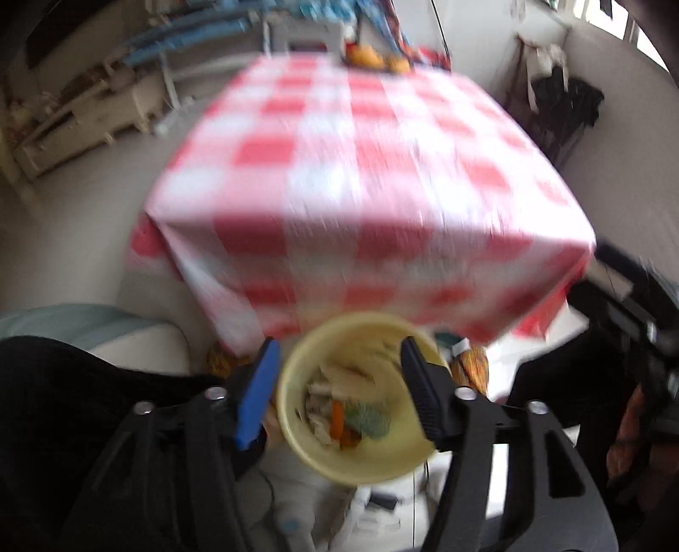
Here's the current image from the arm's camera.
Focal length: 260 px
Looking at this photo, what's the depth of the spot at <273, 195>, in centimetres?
18.4 centimetres.
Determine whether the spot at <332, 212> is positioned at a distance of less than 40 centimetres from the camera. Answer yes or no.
Yes.
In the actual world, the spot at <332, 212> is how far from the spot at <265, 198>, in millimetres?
52 millimetres.
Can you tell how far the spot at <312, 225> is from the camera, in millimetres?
190 millimetres.
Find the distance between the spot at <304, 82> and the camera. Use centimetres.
32.0 centimetres.
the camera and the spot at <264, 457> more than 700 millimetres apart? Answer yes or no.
No.
